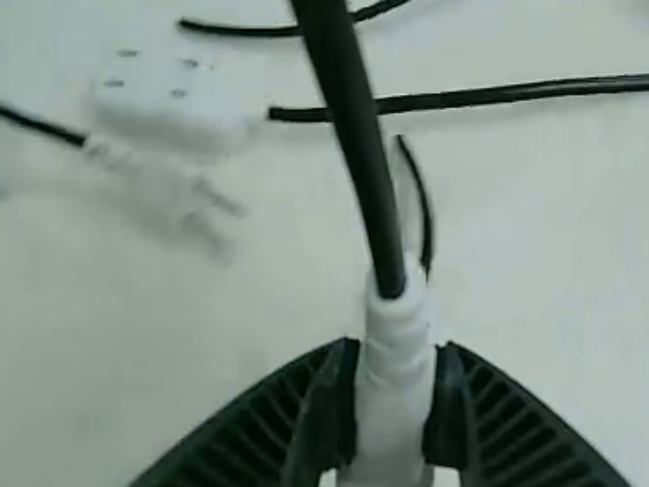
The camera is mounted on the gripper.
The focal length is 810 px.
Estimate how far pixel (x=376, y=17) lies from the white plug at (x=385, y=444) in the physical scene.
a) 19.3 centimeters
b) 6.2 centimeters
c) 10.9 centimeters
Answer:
a
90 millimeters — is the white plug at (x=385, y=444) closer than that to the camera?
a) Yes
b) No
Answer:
b
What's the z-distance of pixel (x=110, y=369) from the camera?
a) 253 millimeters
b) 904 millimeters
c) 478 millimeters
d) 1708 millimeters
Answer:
a
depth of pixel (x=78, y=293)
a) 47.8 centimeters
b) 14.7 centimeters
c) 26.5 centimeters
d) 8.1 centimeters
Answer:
c
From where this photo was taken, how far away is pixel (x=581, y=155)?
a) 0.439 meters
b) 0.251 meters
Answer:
b
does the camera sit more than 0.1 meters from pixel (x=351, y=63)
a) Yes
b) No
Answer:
b
